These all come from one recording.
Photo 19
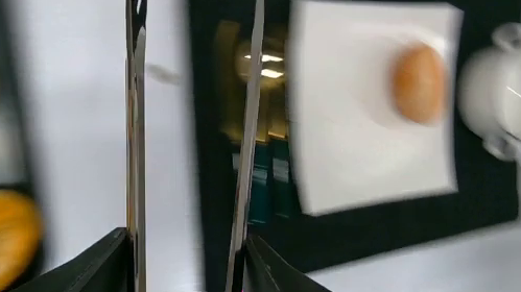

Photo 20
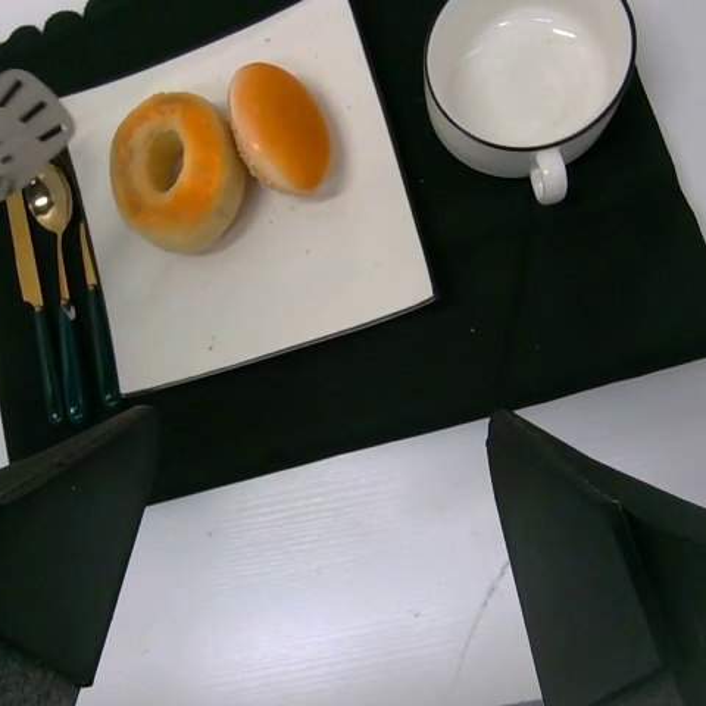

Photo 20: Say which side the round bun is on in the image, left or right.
left

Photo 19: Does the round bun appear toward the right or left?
right

